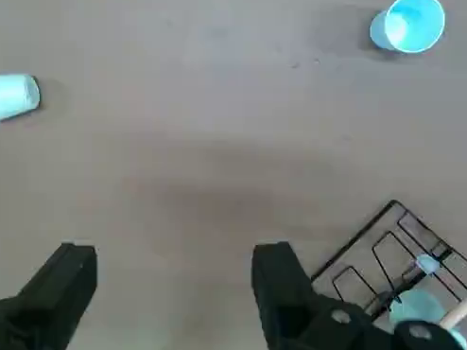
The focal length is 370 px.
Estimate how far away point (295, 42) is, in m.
0.568
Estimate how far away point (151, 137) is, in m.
0.606
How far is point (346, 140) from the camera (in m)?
0.588
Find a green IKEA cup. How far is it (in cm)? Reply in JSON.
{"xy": [2, 96], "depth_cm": 55.1}
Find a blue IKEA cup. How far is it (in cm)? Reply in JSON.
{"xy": [407, 23], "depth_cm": 53.1}
